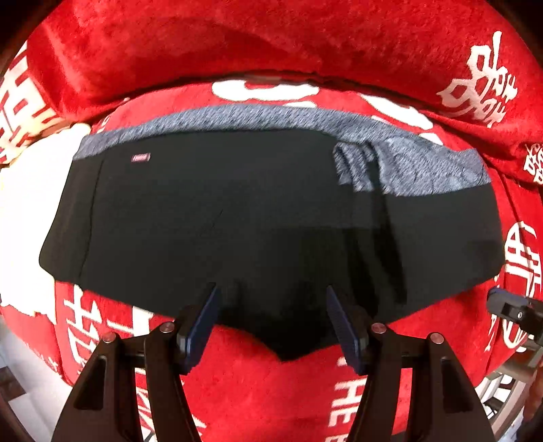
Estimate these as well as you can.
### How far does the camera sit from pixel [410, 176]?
15.4 cm.

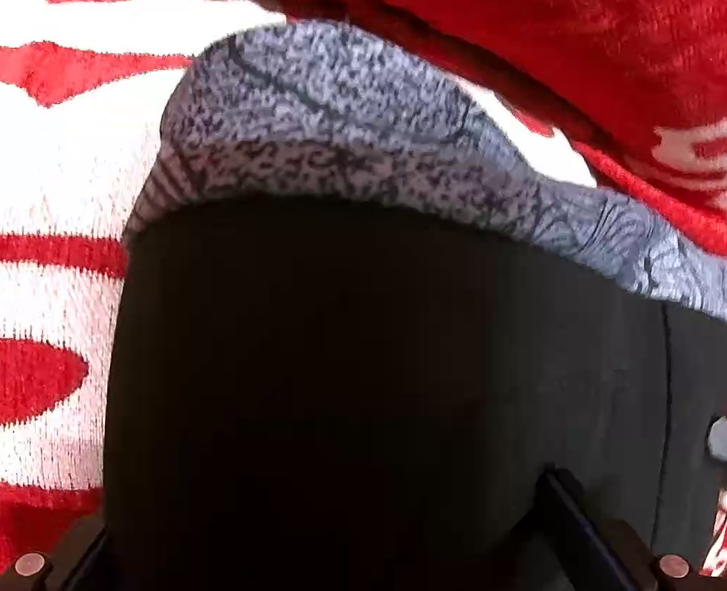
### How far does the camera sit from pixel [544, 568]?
9.4 cm.

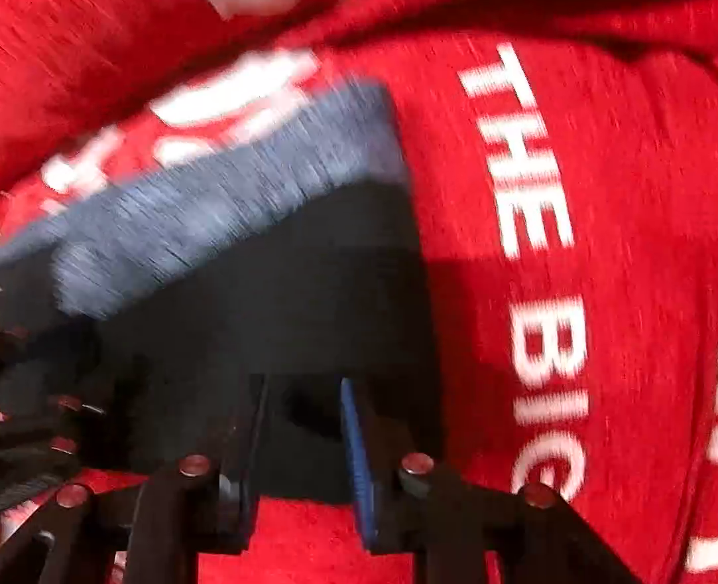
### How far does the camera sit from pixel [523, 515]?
6.7 cm.

